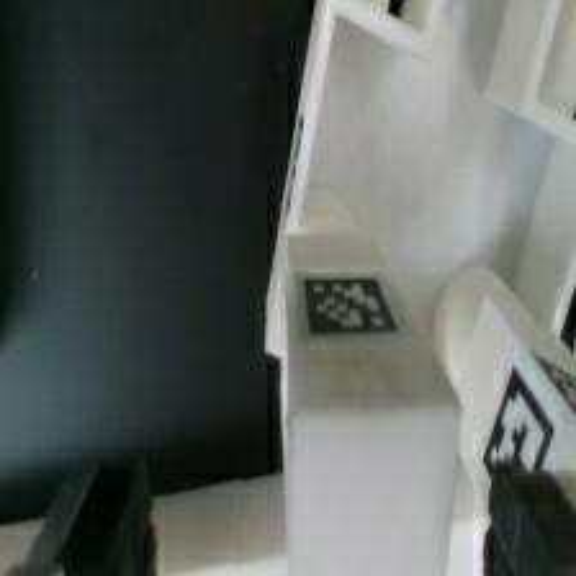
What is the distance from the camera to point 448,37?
0.15 metres

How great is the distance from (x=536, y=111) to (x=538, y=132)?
0.03 meters

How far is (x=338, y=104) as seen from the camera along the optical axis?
0.15 metres

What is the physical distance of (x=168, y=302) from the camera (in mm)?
165

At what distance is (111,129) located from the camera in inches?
5.96

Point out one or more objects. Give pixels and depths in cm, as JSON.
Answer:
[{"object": "chair block", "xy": [361, 412], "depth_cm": 7.0}]

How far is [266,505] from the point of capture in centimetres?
17.1

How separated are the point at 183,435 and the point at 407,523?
125 millimetres

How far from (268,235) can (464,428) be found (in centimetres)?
8.1

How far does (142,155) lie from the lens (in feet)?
0.50

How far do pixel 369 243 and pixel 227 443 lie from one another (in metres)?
0.09

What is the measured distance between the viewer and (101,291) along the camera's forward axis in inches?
6.43

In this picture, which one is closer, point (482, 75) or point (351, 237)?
point (351, 237)

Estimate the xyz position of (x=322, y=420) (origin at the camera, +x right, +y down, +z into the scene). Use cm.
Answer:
(0.5, 1.3, 7.0)

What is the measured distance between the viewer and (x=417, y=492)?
0.07 metres

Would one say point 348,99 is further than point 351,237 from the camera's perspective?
Yes

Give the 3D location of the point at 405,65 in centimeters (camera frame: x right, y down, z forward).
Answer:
(4.2, -4.5, 15.0)
